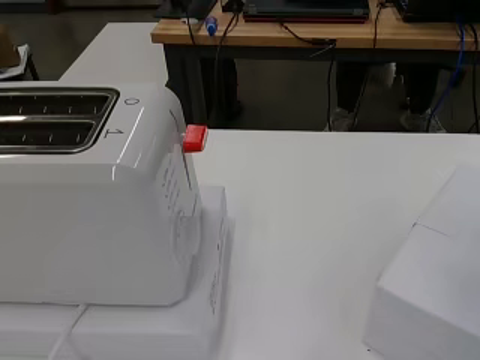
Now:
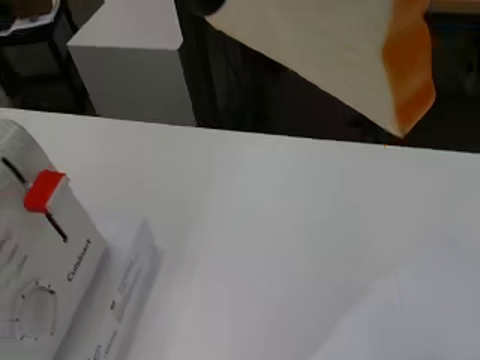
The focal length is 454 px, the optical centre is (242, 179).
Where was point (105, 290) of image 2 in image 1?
[210, 236]
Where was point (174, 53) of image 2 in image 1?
hidden
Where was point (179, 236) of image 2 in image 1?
[244, 206]
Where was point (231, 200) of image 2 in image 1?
[280, 178]
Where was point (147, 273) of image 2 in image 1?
[226, 234]
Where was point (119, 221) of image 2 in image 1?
[203, 190]
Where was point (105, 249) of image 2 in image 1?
[202, 210]
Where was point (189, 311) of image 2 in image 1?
[271, 256]
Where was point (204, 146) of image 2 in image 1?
[244, 142]
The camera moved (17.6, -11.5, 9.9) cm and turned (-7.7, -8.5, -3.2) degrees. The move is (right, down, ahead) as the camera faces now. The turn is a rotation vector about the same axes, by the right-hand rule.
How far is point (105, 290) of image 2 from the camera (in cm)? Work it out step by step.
In image 1: (210, 236)
Lens distortion: small
With the camera's turn undone = (210, 236) rotated by (7.7, 8.5, 3.2) degrees = (276, 175)
Shift in x = 276 - 105 = 171 px
Pixels from centre = 276 - 242 = 34 px
Depth = (focal length × move right - pixels from centre × move ahead) / shift = (454 × 17.6 - 34 × 9.9) / 171 = (7990.4 - 336.6) / 171 = 7653.8 / 171 = 44.8 cm
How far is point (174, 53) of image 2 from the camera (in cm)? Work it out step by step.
In image 1: hidden, so can't triangulate
Depth by eye ≈ 138.9 cm
